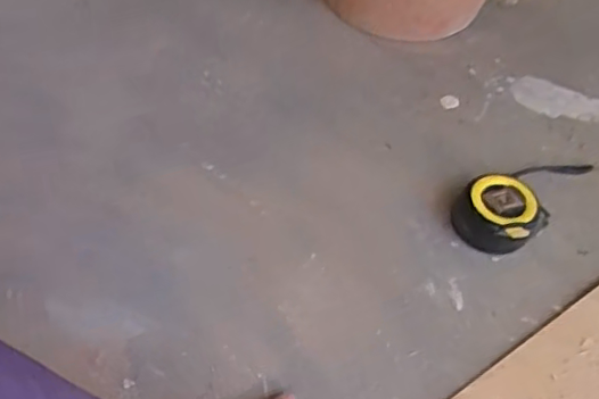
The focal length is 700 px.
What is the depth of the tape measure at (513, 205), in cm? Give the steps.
Edges: (460, 191), (593, 170)
Real size ≈ 12.5 cm
Size in pixels = sqrt((593 - 460)^2 + (191 - 170)^2) = 135 px
Depth = focal length * real size / size in pixels = 700 * 12.5 / 135 = 64.8 cm
